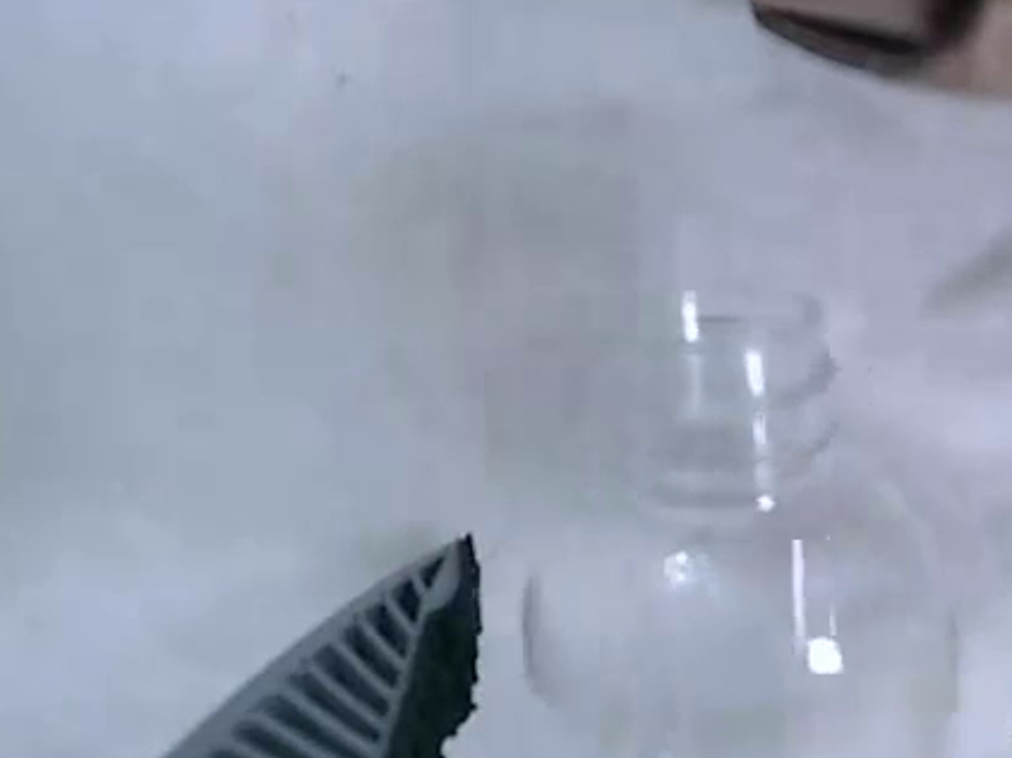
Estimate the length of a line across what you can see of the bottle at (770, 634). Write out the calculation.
True size ≈ 5.3 cm
Opposite edges: (523, 634), (953, 634)
Apparent size = 953 - 523 = 430 px
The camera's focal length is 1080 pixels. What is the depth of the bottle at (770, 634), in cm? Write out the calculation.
Depth = focal length × true size / apparent size = 1080 × 5.3 / 430 = 13.3 cm
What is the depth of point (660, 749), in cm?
14.0
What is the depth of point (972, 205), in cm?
11.5
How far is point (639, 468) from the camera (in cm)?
12.6
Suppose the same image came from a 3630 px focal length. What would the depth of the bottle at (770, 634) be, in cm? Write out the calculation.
Depth = focal length × true size / apparent size = 3630 × 5.3 / 430 = 44.7 cm
